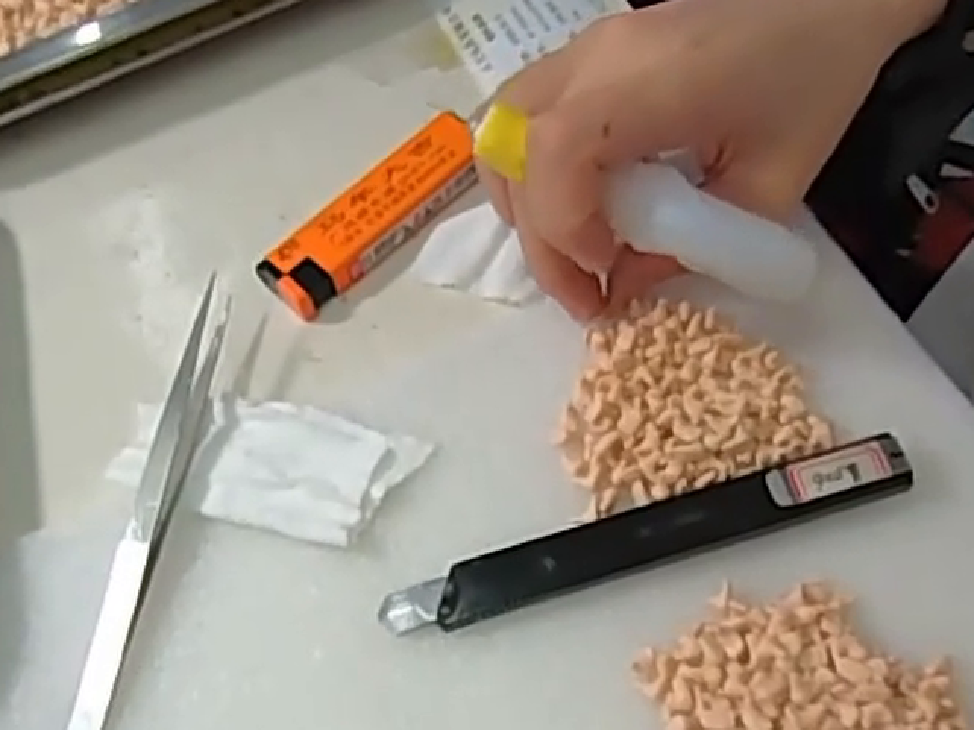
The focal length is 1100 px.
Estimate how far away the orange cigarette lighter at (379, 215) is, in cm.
33.8
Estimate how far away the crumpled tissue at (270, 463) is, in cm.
29.8
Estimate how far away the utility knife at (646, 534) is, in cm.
27.5
